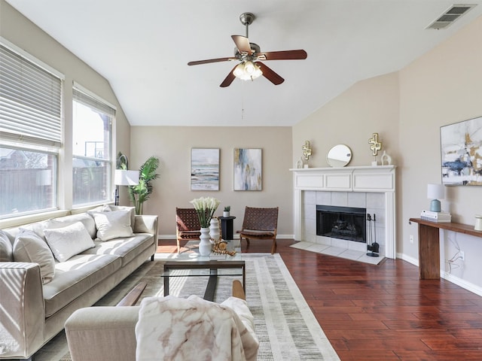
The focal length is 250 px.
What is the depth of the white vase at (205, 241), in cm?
293.6
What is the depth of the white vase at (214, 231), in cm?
316.0
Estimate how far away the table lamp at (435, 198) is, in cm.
324.0
